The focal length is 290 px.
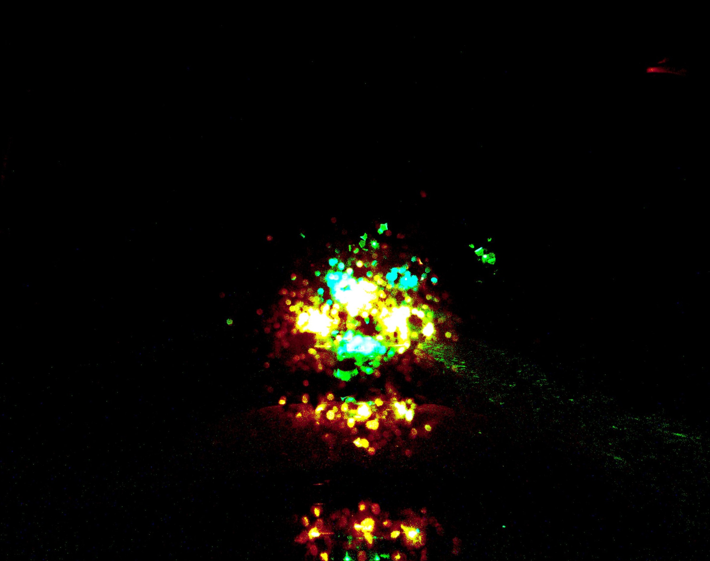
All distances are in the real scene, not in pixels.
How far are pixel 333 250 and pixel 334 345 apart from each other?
46.6 m

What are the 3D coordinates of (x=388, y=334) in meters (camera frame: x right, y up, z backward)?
(0.55, -0.87, -4.79)

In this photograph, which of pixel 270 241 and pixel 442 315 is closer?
pixel 442 315

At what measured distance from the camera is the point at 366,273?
49.4 m

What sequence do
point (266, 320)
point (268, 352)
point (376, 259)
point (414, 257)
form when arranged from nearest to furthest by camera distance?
point (268, 352) < point (266, 320) < point (414, 257) < point (376, 259)

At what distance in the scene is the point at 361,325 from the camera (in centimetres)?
480

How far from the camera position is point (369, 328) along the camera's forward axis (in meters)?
4.80

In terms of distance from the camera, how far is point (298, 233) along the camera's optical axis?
75.9m

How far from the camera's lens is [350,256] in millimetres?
50088

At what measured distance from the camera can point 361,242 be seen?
50.0m

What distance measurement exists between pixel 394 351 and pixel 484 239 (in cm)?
1555

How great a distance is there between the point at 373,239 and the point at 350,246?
13.0ft

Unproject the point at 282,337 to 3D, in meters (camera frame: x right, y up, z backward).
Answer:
(-2.59, -1.98, -10.30)

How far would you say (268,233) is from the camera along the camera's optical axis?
7556cm

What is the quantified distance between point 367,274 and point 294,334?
39.1m

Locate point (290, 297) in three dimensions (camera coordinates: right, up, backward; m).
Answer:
(-10.88, -2.75, -48.90)

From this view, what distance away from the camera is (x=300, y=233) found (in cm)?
7610

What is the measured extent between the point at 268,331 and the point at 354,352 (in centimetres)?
817

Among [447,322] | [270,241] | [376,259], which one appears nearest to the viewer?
[447,322]

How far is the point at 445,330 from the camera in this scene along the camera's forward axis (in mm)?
9797

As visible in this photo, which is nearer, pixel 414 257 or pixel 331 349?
pixel 331 349

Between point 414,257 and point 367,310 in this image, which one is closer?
point 367,310

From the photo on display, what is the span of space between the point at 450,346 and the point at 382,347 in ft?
10.4
